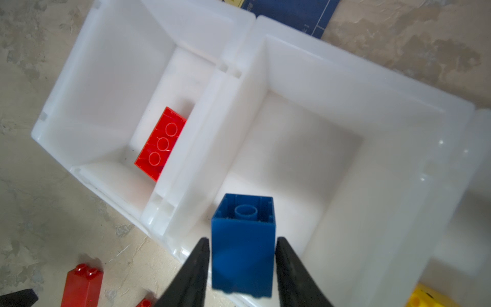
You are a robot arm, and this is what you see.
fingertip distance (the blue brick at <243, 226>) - 1.9 cm.
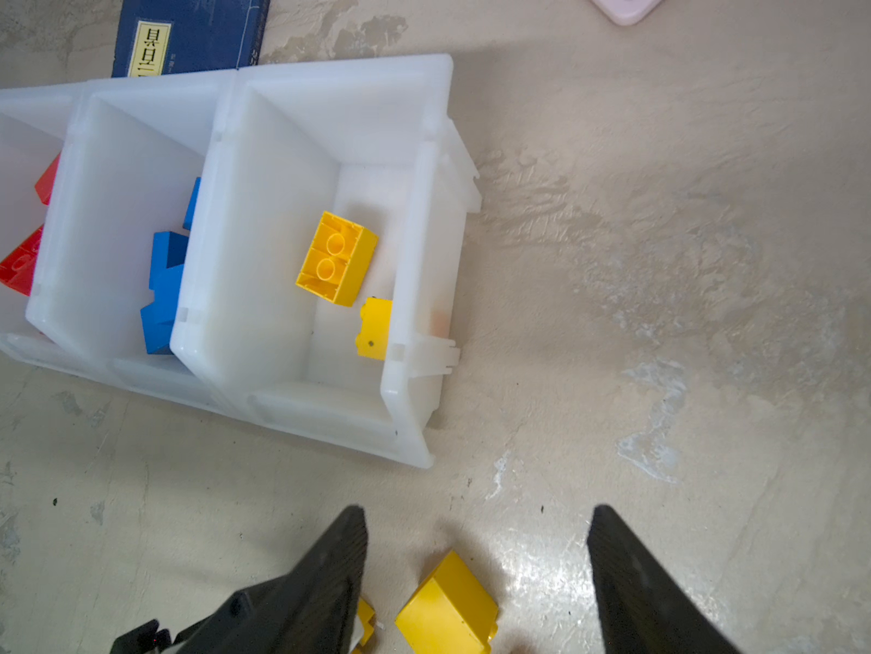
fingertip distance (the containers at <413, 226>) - 11.1 cm.
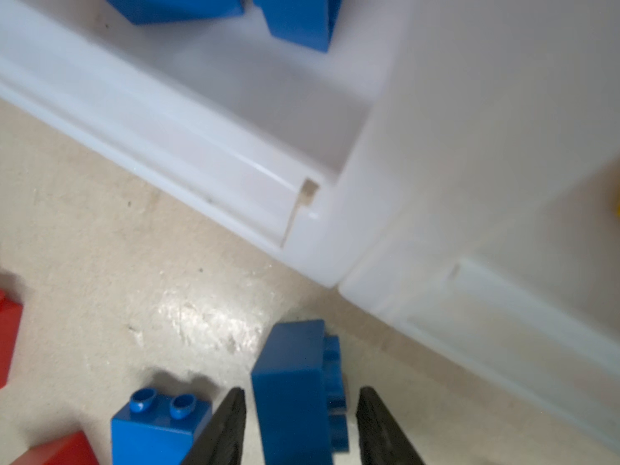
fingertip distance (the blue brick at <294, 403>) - 2.1 cm.
